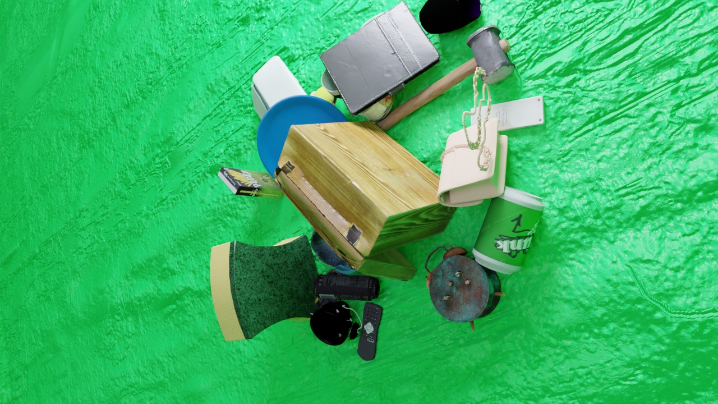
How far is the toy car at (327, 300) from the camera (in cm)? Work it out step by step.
Opposite edges: (329, 269), (325, 304)
Physical size ≈ 7.9 cm
Size in the image = √((329 − 325)² + (304 − 269)²) = 35 px
Focal length ≈ 510 px
Distance = focal length × physical size / size in the image = 510 × 7.9 / 35 = 115.1 cm
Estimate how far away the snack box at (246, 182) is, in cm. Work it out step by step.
Opposite edges: (221, 180), (280, 188)
Physical size ≈ 14.4 cm
Size in the image = √((280 − 221)² + (188 − 180)²) = 60 px
Distance = focal length × physical size / size in the image = 510 × 14.4 / 60 = 122.4 cm
